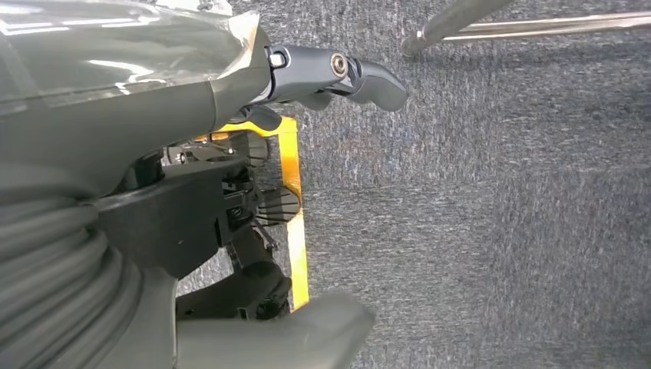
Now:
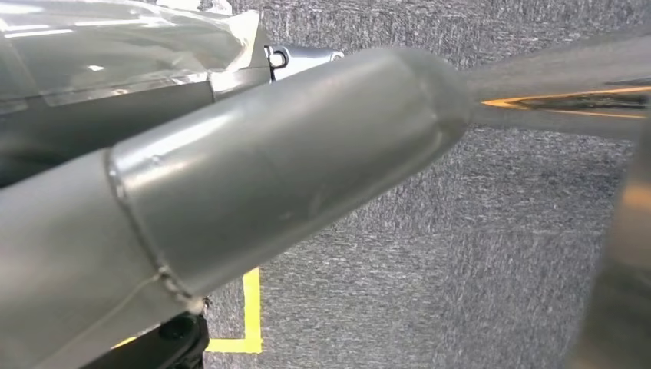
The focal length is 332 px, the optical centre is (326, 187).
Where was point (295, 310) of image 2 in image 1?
[343, 274]
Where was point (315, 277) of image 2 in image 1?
[362, 238]
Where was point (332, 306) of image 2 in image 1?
[380, 266]
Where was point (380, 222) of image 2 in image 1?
[424, 174]
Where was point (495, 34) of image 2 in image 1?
out of view
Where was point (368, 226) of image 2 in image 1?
[413, 179]
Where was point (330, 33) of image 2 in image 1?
out of view
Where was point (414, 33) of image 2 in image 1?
out of view
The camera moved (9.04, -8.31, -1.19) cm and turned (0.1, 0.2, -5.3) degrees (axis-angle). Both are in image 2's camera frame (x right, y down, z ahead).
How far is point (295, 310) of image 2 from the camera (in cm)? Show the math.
Match in image 1: (343, 274)
Lens distortion: small
Corrected for the turn = (343, 274) rotated by (-0.1, -0.2, 5.3) degrees = (334, 276)
Shift in x = 334 - 295 = 39 px
Pixels from centre = 334 - 326 = 8 px
Depth = (focal length * move right - pixels from centre * move ahead) / shift = (332 * 9.04 - 8 * (-1.19)) / 39 = (3001.28 - (-9.52)) / 39 = 3010.8 / 39 = 77.2 cm
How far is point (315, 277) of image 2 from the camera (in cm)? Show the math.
Match in image 1: (362, 238)
Lens distortion: small
Corrected for the turn = (362, 238) rotated by (-0.1, -0.2, 5.3) degrees = (356, 242)
Shift in x = 356 - 315 = 41 px
Pixels from centre = 356 - 326 = 30 px
Depth = (focal length * move right - pixels from centre * move ahead) / shift = (332 * 9.04 - 30 * (-1.19)) / 41 = (3001.28 - (-35.7)) / 41 = 3036.98 / 41 = 74.1 cm
